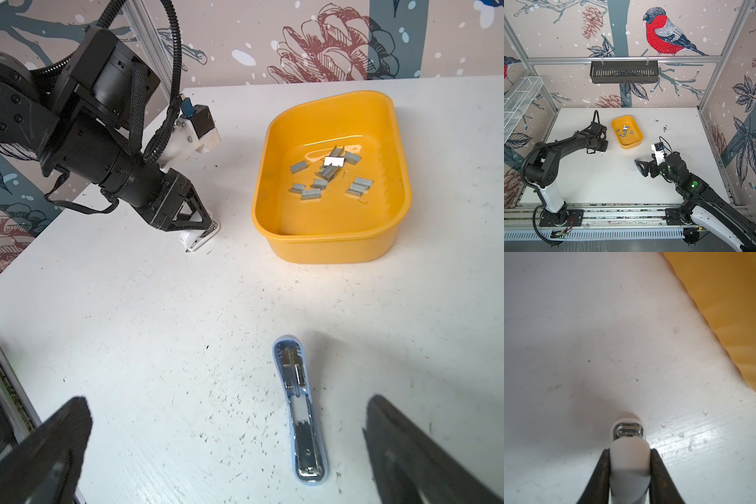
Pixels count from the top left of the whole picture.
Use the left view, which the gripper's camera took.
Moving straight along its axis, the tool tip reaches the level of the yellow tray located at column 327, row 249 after twenty centimetres.
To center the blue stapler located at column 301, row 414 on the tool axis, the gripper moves seven centimetres to the right and sixteen centimetres down.
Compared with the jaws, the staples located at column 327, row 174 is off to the right.
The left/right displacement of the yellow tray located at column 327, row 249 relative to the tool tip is eleven centimetres to the right.
